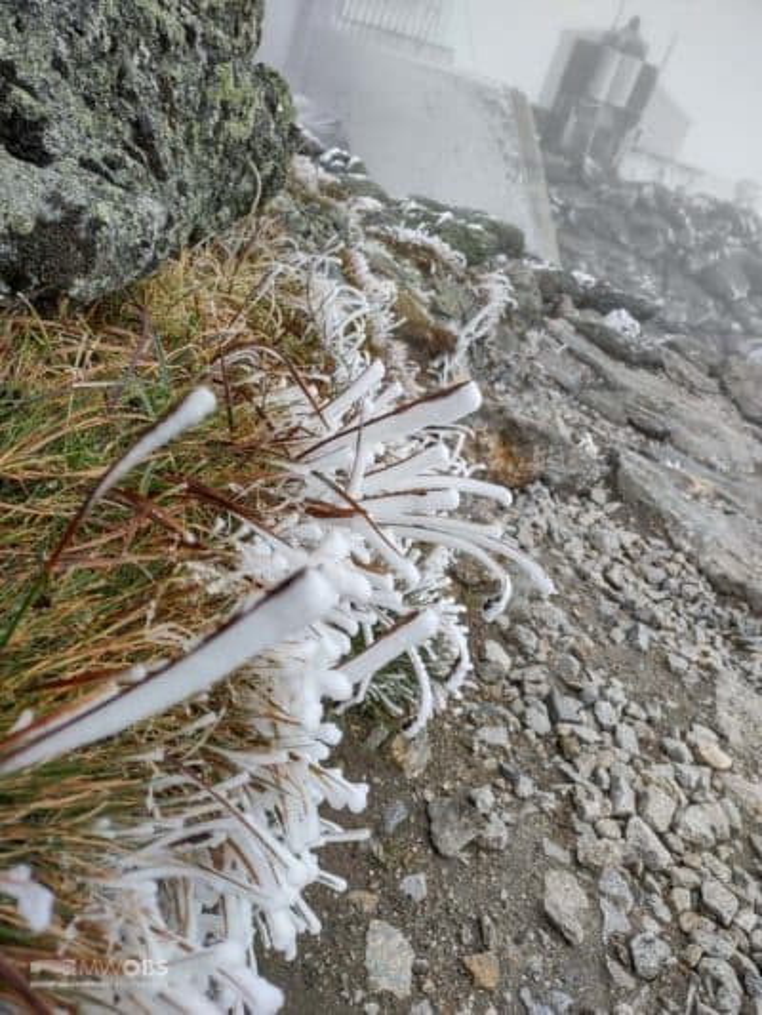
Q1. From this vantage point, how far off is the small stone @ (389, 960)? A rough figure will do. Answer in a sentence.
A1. The z-distance from the camera to the small stone @ (389, 960) is 53 cm.

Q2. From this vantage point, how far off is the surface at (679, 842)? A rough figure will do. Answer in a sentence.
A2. The z-distance from the camera to the surface at (679, 842) is 65 cm.

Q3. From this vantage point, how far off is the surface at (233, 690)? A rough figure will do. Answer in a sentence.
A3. The z-distance from the camera to the surface at (233, 690) is 47 cm.

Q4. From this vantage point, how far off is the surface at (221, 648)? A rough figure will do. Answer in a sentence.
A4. The z-distance from the camera to the surface at (221, 648) is 37 cm.

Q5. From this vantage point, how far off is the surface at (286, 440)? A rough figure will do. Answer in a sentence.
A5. The z-distance from the camera to the surface at (286, 440) is 54 cm.

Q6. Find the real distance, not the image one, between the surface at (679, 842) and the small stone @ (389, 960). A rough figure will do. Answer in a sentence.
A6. A straight line from the surface at (679, 842) to the small stone @ (389, 960) would be 21 cm long.

